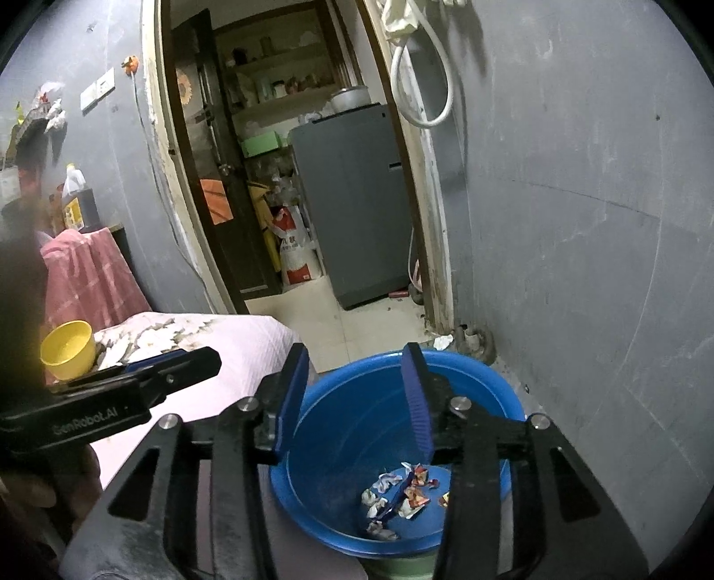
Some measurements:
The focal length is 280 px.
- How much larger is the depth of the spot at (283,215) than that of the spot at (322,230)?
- Estimated 47.9 cm.
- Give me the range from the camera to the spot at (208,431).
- 6.8 cm or so.
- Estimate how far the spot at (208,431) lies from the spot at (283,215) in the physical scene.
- It's about 164.9 cm.
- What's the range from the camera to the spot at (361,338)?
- About 110.5 cm.
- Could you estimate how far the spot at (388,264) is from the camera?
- Roughly 124.2 cm from the viewpoint.
